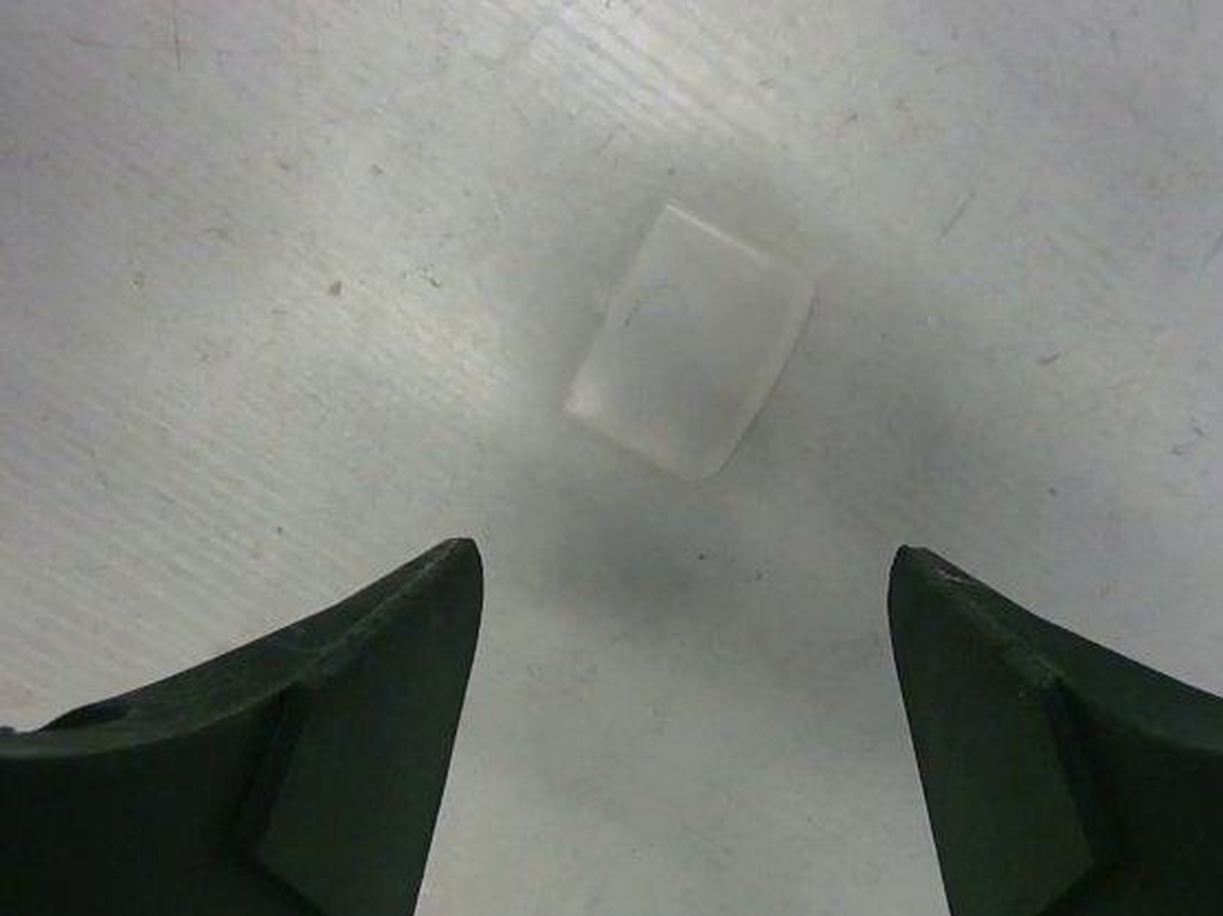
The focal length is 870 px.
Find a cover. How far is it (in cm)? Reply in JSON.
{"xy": [690, 341], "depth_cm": 17.8}
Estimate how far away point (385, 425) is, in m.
0.182
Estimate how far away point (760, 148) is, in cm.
16.7
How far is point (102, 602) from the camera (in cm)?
19.4
